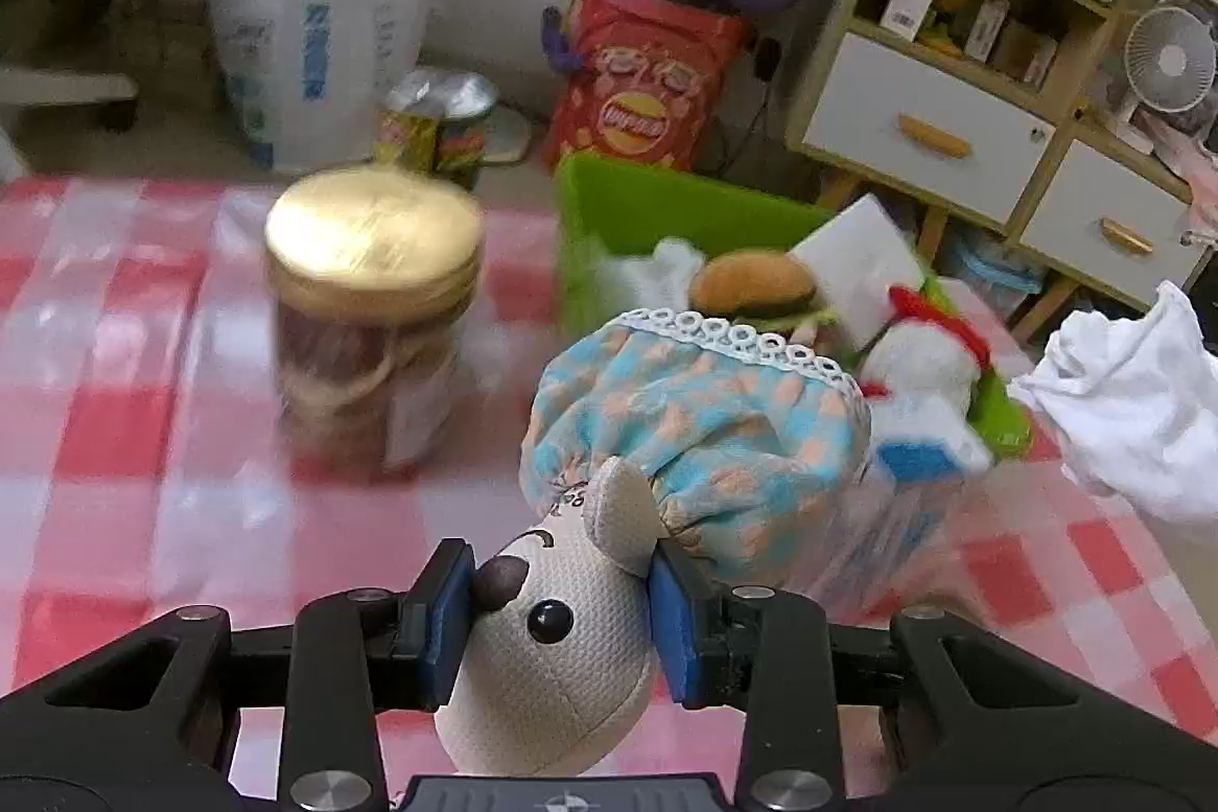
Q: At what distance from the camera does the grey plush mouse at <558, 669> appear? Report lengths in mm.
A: about 125 millimeters
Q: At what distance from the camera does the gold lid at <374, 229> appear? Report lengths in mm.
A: about 279 millimeters
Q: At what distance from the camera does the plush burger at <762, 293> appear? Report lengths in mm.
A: about 382 millimeters
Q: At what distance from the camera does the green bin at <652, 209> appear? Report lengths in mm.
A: about 480 millimeters
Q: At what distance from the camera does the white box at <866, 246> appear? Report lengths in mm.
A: about 450 millimeters
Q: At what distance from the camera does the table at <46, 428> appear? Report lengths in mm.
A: about 299 millimeters
